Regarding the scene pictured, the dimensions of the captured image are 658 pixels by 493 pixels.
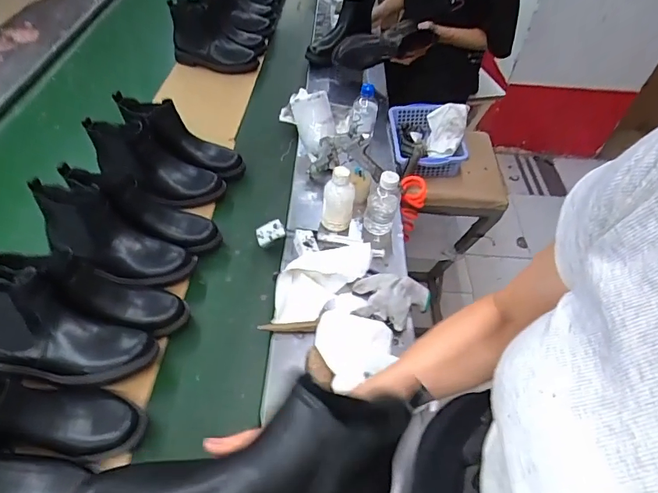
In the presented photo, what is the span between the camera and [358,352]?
678mm

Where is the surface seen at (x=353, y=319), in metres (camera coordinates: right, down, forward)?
(0.039, 0.117, 0.701)

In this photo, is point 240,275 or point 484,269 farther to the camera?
point 484,269

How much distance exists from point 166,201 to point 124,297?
273 mm

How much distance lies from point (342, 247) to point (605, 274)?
557mm

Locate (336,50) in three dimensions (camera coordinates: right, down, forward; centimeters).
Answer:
(2.2, -56.0, 124.7)

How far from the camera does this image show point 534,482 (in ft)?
0.80

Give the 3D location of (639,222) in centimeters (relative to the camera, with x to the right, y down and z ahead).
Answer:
(16.9, -1.3, 23.8)

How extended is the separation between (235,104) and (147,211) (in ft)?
2.23

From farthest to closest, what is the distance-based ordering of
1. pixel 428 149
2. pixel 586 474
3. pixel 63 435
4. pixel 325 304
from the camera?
pixel 428 149 → pixel 325 304 → pixel 63 435 → pixel 586 474

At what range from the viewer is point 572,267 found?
305 millimetres

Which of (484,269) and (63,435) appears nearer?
(63,435)

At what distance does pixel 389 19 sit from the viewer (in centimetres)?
155.9

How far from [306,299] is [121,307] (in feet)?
0.96

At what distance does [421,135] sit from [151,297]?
0.78m

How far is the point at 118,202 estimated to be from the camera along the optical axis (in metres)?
0.78

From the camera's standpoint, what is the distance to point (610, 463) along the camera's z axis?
0.715ft

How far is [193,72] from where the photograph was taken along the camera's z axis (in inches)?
49.65

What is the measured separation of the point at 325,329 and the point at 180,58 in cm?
109.8

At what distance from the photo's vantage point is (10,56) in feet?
3.85

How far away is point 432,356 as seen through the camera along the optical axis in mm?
436

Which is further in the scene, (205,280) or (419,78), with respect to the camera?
(419,78)

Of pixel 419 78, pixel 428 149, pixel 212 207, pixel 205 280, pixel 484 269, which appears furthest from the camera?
pixel 484 269
